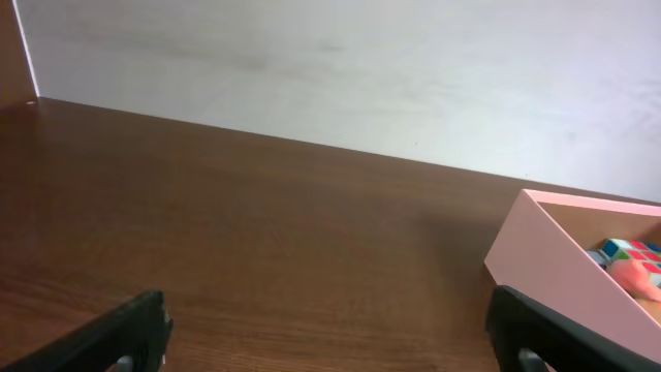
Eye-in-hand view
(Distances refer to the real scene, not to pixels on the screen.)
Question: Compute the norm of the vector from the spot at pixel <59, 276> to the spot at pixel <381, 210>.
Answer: 35.2 cm.

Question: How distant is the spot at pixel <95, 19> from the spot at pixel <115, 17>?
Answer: 3.5 cm.

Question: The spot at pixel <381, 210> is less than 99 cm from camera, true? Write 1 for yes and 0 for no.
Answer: 1

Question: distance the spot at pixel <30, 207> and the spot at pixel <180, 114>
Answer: 30.7 cm.

